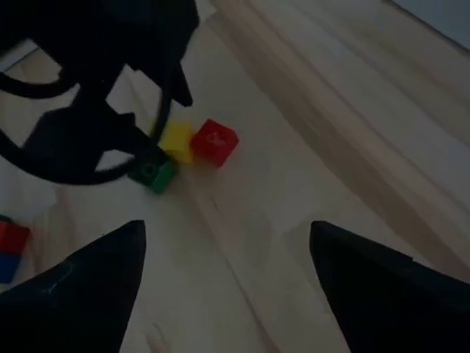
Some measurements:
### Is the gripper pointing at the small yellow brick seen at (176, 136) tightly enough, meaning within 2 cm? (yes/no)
No

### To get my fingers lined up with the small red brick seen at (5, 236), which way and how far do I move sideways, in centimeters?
21.5 cm left to line up with the small red brick seen at (5, 236).

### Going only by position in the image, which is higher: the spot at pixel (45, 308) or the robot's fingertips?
The robot's fingertips are higher in the image.

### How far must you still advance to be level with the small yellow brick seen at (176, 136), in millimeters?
About 192 mm, forward only.

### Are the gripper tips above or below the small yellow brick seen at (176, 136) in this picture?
In the picture, the gripper tips are below the small yellow brick seen at (176, 136).

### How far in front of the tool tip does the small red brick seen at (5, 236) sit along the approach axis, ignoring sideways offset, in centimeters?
I'd say 18.9 cm.

